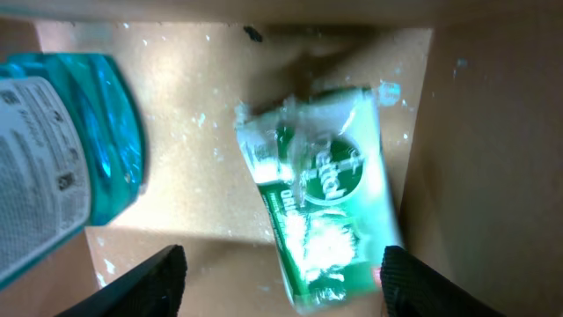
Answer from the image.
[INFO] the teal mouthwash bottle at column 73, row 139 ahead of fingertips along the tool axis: 3 cm
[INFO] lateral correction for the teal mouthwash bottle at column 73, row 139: left
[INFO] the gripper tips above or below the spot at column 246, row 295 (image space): above
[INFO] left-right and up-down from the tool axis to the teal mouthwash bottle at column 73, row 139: left by 8 cm / up by 3 cm
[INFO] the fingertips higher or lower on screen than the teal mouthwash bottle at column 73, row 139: lower
